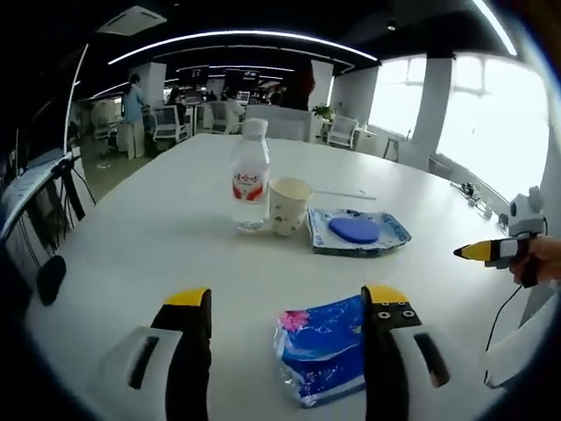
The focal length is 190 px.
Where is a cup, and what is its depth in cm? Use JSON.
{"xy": [288, 205], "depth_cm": 26.7}
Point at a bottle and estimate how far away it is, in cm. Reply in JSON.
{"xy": [251, 175], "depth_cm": 24.6}
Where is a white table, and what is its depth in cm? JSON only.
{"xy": [131, 246], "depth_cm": 21.9}
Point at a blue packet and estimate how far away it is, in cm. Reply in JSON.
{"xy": [323, 350], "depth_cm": 12.8}
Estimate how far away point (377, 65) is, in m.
3.178
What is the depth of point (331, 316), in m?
0.171
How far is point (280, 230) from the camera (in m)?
0.298
